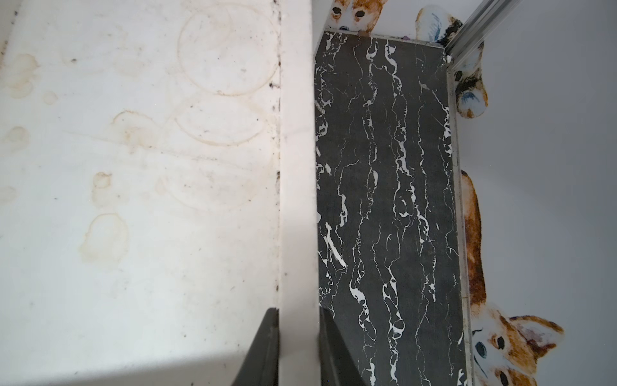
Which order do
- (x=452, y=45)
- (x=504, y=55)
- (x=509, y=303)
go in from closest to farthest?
1. (x=509, y=303)
2. (x=504, y=55)
3. (x=452, y=45)

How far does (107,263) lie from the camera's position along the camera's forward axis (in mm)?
100

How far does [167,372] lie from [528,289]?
464 mm

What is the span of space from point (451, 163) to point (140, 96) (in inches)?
18.99

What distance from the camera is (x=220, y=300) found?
0.336 feet

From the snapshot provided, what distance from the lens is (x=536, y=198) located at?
32.8 centimetres

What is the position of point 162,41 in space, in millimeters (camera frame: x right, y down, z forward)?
(-77, -80, 118)

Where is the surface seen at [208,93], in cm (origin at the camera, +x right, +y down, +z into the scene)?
(-5.1, -5.3, 11.6)

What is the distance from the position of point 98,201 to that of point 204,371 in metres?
0.090

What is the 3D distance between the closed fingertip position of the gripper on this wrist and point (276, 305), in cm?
1.6

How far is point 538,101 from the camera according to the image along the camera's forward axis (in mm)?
339

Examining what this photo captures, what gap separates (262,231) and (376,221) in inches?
12.19

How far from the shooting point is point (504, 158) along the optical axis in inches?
14.69

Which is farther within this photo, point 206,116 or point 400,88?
point 400,88

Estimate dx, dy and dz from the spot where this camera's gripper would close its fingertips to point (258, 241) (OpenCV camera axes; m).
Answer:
(-0.023, -0.031, 0.013)

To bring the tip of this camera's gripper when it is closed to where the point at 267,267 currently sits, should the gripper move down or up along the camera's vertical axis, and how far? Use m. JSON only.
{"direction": "up", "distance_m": 0.019}

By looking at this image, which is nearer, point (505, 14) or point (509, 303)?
point (509, 303)

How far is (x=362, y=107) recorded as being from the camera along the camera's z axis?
42.3 centimetres

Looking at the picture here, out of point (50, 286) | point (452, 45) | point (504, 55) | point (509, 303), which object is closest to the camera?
point (50, 286)

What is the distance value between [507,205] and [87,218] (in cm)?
51.4

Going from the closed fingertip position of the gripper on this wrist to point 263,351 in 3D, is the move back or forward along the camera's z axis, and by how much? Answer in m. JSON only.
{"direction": "back", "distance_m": 0.024}

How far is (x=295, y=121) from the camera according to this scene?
0.097 metres

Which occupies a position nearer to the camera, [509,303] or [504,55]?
[509,303]

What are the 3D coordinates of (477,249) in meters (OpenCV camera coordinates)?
(0.310, 0.083, 0.385)

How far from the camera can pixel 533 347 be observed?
12.36 inches

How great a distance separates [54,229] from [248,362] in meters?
0.109

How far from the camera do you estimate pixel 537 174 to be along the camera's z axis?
330 millimetres
